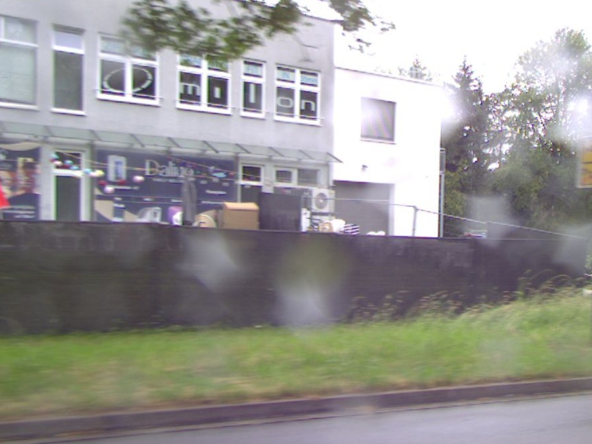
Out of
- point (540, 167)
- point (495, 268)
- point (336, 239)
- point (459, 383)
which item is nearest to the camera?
point (459, 383)

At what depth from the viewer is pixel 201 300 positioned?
1317cm

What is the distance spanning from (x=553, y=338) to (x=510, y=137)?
5770 cm

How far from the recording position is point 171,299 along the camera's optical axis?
13.0 m

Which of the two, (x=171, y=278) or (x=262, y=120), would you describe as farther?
(x=262, y=120)

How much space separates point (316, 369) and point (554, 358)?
2.98 m

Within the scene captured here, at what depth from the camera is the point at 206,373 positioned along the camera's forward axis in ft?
22.7

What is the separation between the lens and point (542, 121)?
62711 mm

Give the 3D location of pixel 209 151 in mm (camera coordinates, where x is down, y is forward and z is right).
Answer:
(-2301, 24971, -2880)

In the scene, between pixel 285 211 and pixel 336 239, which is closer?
pixel 336 239

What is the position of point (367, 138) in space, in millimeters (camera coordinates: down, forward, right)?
(-3463, 30803, 3177)

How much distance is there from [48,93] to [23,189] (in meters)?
2.88

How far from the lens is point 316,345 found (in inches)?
327

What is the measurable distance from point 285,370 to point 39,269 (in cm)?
644

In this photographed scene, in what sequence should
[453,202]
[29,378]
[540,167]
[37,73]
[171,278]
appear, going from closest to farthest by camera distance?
[29,378], [171,278], [37,73], [453,202], [540,167]

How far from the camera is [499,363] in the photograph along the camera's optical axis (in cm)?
782

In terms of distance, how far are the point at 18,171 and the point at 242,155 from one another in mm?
7222

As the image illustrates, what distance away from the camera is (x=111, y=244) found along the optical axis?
12.6m

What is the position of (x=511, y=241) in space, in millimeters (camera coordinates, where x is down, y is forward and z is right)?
(422, 16056, 5018)

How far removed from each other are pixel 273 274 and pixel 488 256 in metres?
5.21

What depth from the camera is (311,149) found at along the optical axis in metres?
27.2

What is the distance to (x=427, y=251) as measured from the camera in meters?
15.3
